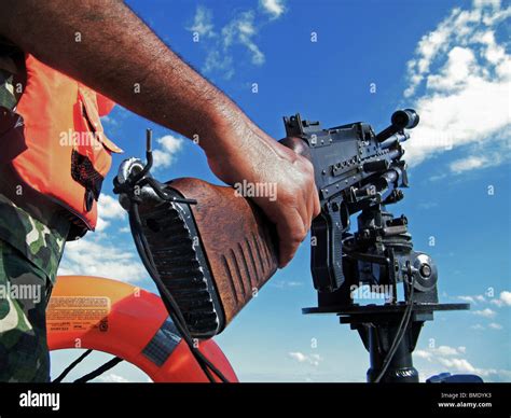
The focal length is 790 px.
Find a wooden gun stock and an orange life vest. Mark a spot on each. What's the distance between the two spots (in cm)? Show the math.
Wooden gun stock: pixel (210, 250), depth ≈ 81.6 cm
Orange life vest: pixel (63, 140), depth ≈ 103.0 cm
Gap in the image plane ≈ 24.3 cm
Depth gap = 103.0 - 81.6 = 21.4 cm
Straight-line distance = √(gap in the image plane² + depth gap²) = √(24.3² + 21.4²) = 32.4 cm
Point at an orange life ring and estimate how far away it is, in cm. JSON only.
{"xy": [124, 328], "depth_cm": 150.6}
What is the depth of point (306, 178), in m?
0.88
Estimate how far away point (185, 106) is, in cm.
80.3
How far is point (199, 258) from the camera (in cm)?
80.8
